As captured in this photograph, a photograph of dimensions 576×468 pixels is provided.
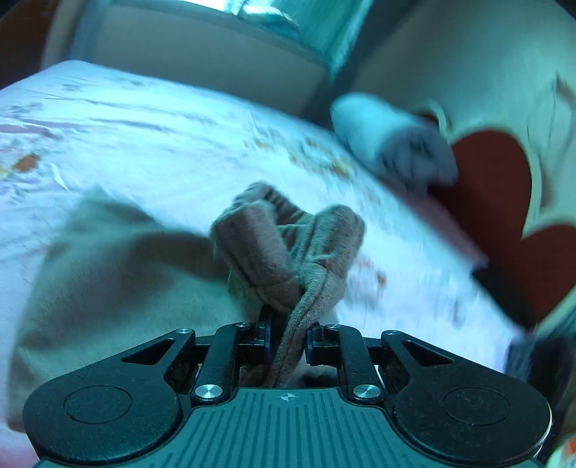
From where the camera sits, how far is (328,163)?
0.881 metres

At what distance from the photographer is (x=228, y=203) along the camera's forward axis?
0.423 m

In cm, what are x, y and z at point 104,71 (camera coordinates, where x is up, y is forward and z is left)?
(80.7, 80.8, 83.6)

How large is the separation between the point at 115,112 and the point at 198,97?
1.583ft

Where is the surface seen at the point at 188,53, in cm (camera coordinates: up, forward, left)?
(119.3, 124.1, 60.7)

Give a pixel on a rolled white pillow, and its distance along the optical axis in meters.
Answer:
(389,148), 0.972 meters

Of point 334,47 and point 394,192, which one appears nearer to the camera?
point 394,192

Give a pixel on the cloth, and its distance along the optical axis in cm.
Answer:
[119,274], 20.5 cm

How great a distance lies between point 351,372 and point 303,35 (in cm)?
240.1

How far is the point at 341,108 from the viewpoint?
1231mm

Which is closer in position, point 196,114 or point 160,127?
point 160,127

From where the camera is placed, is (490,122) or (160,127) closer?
(160,127)

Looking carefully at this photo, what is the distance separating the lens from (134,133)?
464 mm

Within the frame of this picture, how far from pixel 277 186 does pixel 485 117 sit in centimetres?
137.5

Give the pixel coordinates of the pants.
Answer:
[288, 245]

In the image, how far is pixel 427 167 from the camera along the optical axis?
105.8 cm

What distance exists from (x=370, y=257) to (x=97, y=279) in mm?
446

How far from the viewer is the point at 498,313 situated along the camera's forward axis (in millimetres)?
640

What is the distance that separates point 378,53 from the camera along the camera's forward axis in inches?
58.37

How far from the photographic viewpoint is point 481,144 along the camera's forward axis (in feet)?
3.209
